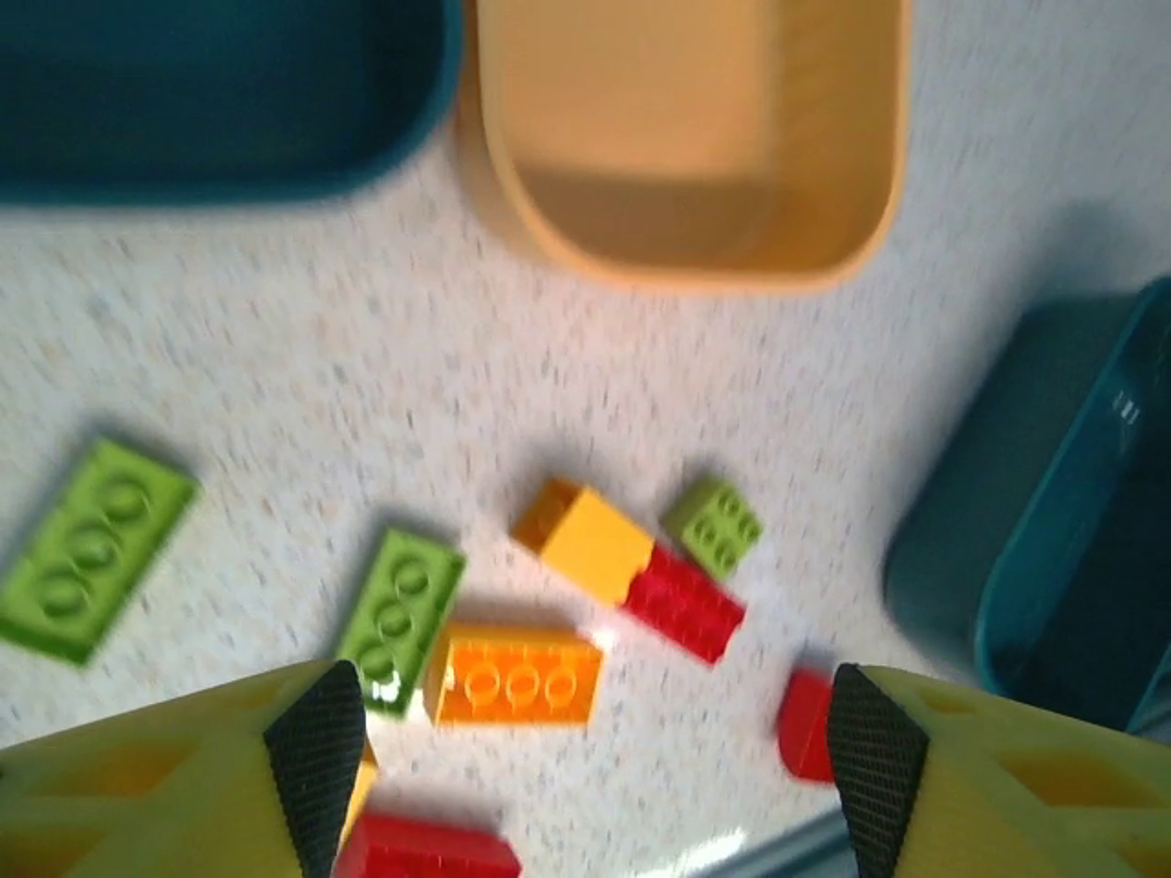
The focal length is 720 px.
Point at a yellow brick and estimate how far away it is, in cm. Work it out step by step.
Location: (571, 529)
Opposite edges: (535, 502), (634, 575)
Span in the image = √((634 − 535)² + (575 − 502)²) = 123 px
Physical span ≈ 4.7 cm
Depth = focal length × physical span / span in the image = 720 × 4.7 / 123 = 27.5 cm
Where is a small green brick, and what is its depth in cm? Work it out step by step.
Location: (70, 580)
Opposite edges: (27, 647), (149, 460)
Span in the image = √((149 − 27)² + (647 − 460)²) = 223 px
Physical span ≈ 6.3 cm
Depth = focal length × physical span / span in the image = 720 × 6.3 / 223 = 20.3 cm
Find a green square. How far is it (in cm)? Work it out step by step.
Location: (709, 522)
Opposite edges: (685, 494), (743, 552)
Span in the image = √((743 − 685)² + (552 − 494)²) = 82 px
Physical span ≈ 3.5 cm
Depth = focal length × physical span / span in the image = 720 × 3.5 / 82 = 30.7 cm
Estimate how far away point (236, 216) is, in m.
0.228
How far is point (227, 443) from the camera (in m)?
0.234
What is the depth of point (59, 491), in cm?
21.5
